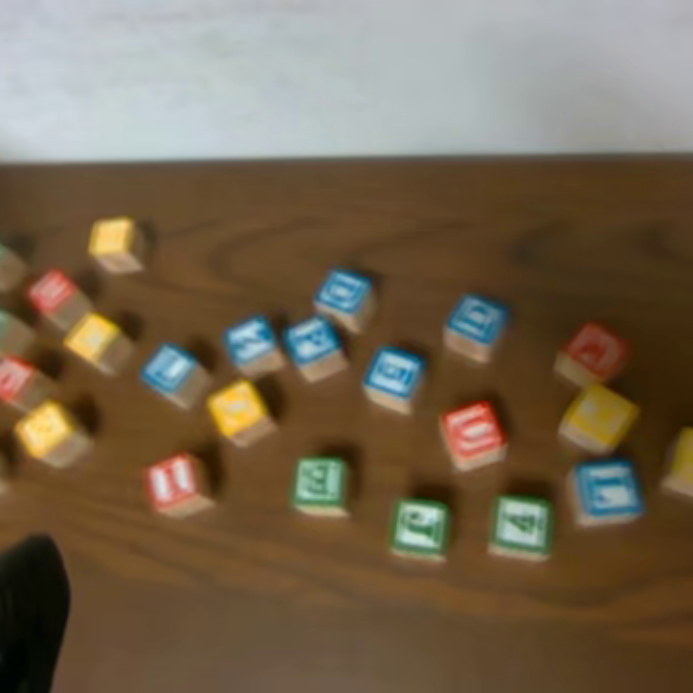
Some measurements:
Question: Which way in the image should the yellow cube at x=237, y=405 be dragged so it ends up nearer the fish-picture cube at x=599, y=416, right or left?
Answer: Right

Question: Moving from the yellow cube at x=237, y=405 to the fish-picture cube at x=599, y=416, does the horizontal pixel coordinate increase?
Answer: Yes

